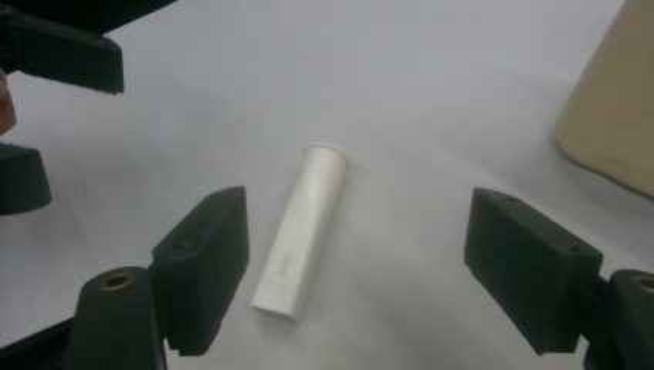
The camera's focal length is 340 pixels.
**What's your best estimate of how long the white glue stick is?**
8.8 centimeters

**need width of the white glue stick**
2.1 centimeters

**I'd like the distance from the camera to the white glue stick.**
14.2 centimeters

